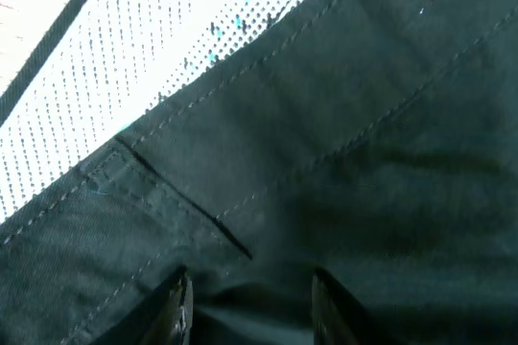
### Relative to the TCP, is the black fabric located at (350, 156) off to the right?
yes

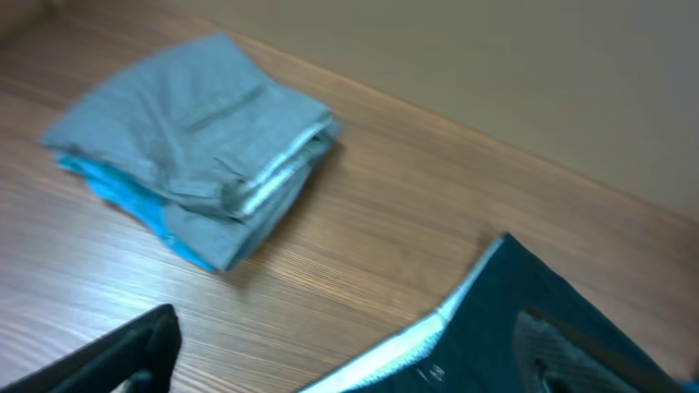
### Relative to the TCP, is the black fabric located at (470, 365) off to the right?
yes

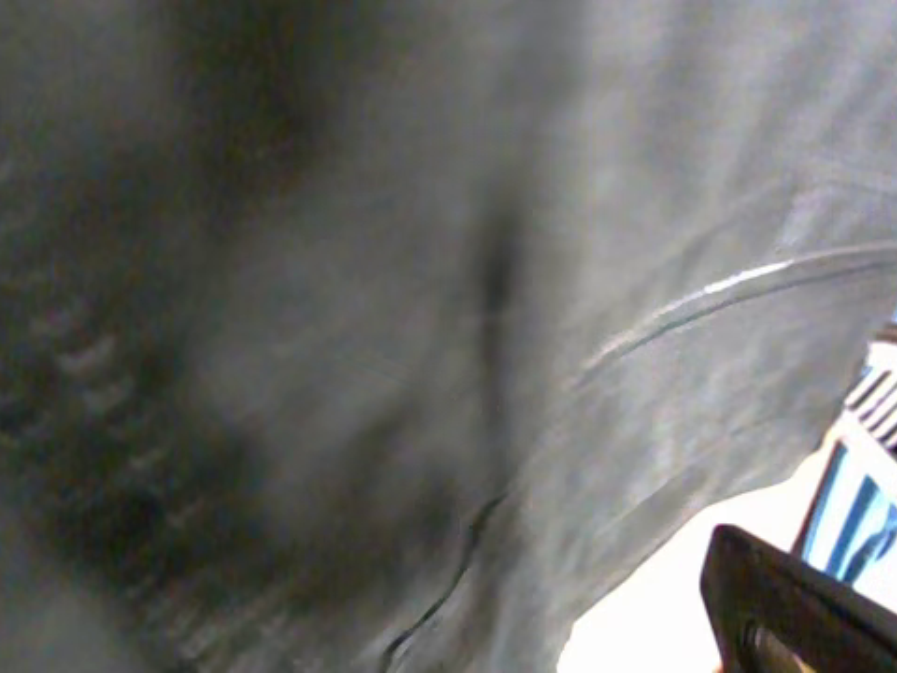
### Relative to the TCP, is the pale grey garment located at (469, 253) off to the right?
yes

